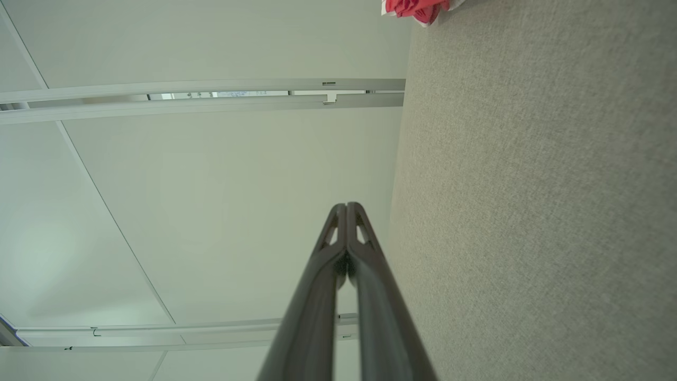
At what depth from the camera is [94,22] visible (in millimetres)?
587

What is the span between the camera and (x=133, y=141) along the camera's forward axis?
724 millimetres

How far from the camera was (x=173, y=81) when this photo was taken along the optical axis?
2.206 ft

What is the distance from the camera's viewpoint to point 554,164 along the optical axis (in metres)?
0.148

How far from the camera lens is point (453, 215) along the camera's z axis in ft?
0.849

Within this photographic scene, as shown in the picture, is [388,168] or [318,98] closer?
[318,98]

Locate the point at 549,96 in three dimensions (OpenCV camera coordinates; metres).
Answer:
(0.123, -0.054, 0.148)

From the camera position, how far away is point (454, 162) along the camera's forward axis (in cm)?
25.2

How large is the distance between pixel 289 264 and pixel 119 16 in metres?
0.893

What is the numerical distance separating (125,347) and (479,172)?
1636 millimetres

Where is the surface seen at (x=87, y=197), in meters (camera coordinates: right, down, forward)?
(-0.796, 0.025, 0.796)

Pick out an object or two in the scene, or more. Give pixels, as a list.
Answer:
- garment [415, 8]

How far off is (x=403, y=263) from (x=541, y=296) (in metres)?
0.275

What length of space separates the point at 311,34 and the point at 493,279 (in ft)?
2.170

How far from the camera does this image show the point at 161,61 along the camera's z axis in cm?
64.6

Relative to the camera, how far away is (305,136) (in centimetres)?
77.7

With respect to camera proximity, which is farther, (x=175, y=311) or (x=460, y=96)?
(x=175, y=311)

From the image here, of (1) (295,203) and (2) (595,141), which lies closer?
(2) (595,141)
